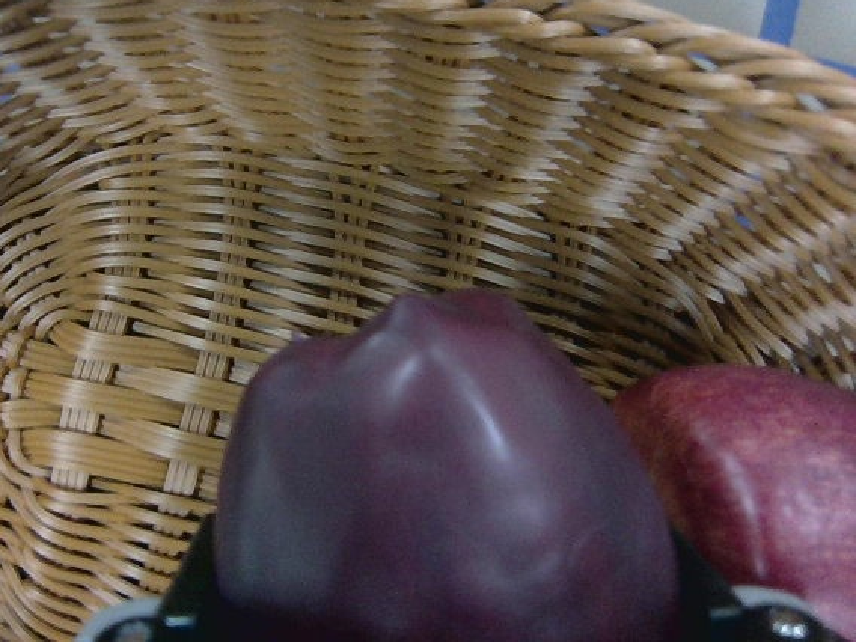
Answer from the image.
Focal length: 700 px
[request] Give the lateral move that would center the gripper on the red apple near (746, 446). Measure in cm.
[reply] Right 6.0 cm
